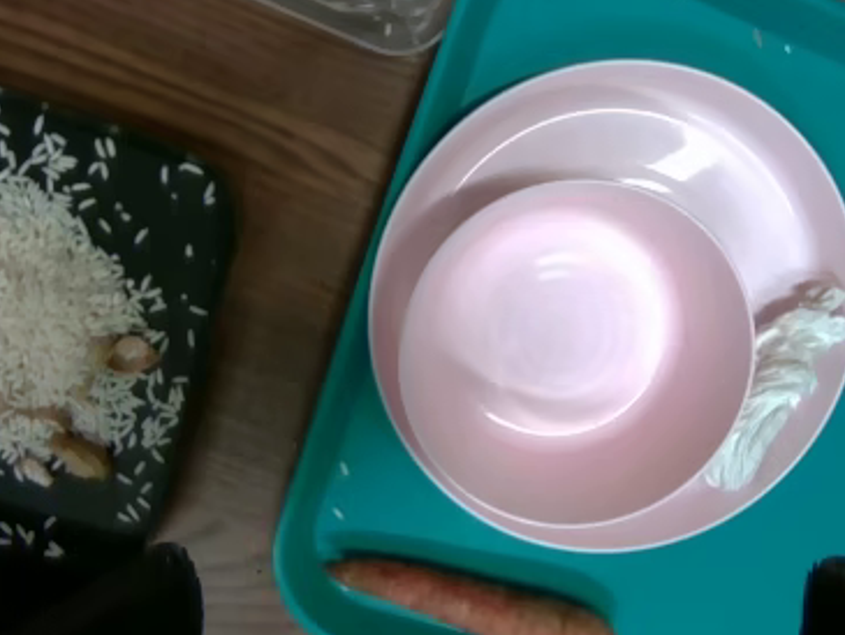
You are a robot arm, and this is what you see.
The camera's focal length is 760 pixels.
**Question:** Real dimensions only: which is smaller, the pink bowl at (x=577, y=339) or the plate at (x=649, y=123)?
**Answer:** The pink bowl

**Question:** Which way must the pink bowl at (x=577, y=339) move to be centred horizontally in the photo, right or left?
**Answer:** Left

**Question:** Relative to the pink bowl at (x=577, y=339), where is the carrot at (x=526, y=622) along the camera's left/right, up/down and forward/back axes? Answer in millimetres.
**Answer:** Left: 19 mm / down: 114 mm / forward: 10 mm

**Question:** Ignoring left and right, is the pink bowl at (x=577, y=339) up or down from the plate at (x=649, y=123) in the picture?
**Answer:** Down

